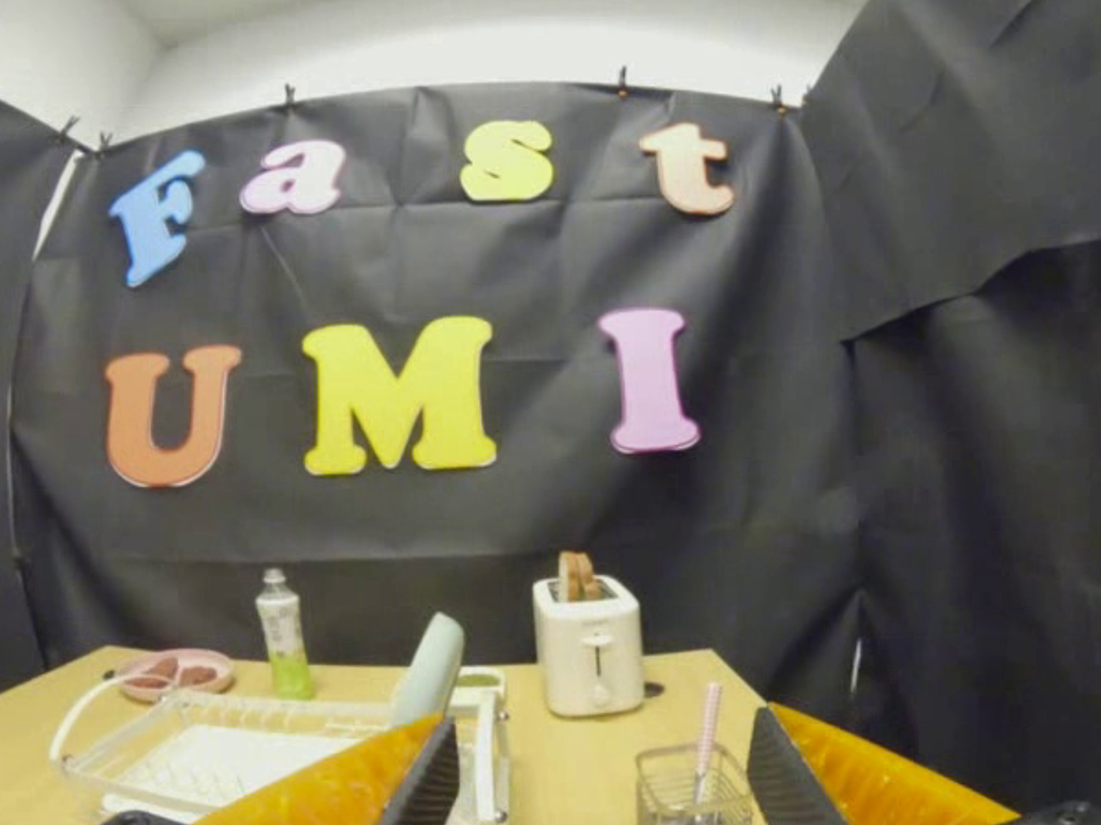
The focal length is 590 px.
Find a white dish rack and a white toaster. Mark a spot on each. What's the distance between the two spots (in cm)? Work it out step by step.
White dish rack: at (210, 746), depth ≈ 49.0 cm
White toaster: at (585, 632), depth ≈ 70.4 cm
Offset across the image ≈ 44.0 cm
Depth offset = 70.4 − 49.0 = 21.4 cm
Distance = √(offset across the image² + depth offset²) = √(44.0² + 21.4²) = 48.9 cm
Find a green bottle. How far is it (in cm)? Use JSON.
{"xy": [274, 605], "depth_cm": 71.7}
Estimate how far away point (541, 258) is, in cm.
106.7
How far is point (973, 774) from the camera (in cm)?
65.5
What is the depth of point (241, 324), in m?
0.957
